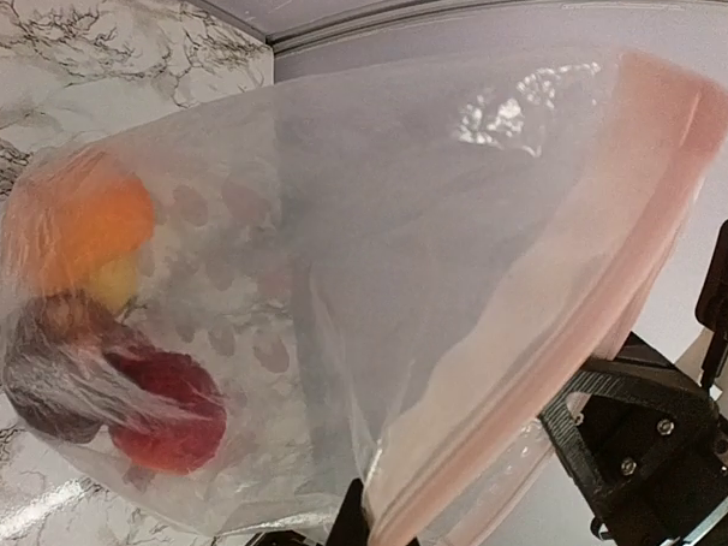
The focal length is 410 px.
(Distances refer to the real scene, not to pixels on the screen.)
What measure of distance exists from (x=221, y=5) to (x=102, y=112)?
0.266 m

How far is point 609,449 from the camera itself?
13.3cm

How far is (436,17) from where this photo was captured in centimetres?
50.7

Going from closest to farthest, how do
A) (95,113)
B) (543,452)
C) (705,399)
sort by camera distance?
1. (705,399)
2. (543,452)
3. (95,113)

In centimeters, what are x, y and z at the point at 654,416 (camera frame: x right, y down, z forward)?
(11.3, 5.5, 12.3)

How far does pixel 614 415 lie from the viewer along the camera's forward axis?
0.141m

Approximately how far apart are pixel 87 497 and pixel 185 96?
0.425 metres

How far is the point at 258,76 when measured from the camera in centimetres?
53.5

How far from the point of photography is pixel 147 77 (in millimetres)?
350

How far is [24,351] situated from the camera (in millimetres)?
222

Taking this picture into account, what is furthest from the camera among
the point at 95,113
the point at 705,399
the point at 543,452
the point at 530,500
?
the point at 530,500

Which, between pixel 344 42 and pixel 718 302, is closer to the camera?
pixel 718 302

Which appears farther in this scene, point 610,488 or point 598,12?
point 598,12

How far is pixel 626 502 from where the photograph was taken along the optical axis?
0.121 m

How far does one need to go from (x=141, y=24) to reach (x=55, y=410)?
0.379 m

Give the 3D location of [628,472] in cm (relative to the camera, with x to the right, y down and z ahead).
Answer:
(10.3, 7.7, 12.1)

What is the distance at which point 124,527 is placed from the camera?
28.9cm

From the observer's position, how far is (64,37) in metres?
0.253

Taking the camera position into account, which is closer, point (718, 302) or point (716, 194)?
point (718, 302)

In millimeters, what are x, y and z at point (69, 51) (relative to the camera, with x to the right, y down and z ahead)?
(-264, -200, 260)

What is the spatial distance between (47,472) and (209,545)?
0.237m

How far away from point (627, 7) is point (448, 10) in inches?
10.53

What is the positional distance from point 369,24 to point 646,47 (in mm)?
409
